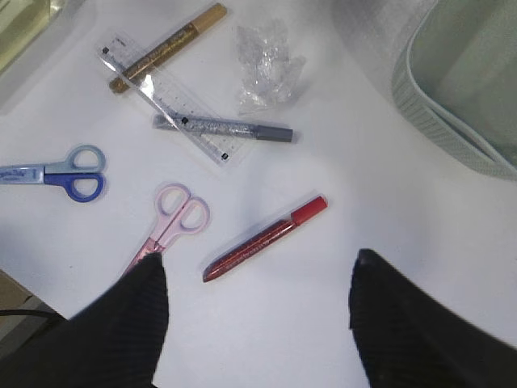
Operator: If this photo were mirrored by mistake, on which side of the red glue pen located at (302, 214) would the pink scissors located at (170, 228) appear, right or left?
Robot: Right.
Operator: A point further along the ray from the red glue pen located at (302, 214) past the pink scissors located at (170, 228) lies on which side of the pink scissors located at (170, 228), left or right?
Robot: Left.
